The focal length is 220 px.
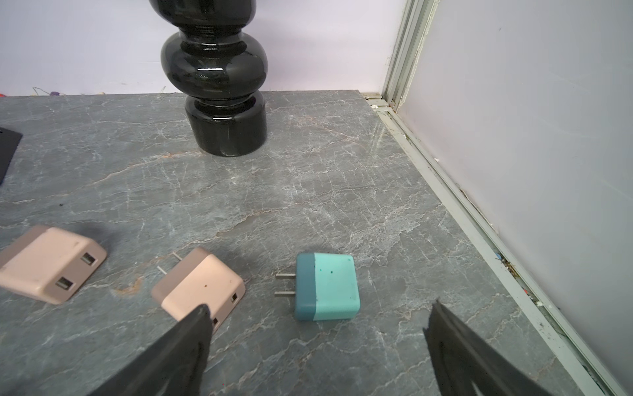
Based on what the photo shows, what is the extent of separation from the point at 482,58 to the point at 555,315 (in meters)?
0.277

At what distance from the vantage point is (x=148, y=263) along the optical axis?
0.187 metres

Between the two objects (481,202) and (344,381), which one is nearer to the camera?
(344,381)

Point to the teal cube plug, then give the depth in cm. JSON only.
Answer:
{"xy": [326, 286], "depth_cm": 16.4}

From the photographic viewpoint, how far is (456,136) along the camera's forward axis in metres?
0.325

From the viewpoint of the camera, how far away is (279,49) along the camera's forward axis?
0.351 m

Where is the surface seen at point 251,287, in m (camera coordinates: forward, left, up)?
(0.183, 0.053, -0.071)

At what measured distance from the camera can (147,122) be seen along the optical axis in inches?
12.33

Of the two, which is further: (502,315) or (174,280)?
(502,315)

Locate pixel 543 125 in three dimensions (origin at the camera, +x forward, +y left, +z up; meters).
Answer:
(0.225, -0.232, 0.065)

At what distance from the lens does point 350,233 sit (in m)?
0.227

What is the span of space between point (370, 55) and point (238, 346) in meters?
0.459

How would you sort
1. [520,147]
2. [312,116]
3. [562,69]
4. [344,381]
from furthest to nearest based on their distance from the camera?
[312,116]
[520,147]
[562,69]
[344,381]

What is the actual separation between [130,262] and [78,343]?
0.055 meters

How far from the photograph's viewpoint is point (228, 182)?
25.2cm

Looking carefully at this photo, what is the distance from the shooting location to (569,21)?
20.6 cm

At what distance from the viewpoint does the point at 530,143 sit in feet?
0.777

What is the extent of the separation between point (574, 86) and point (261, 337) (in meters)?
0.338
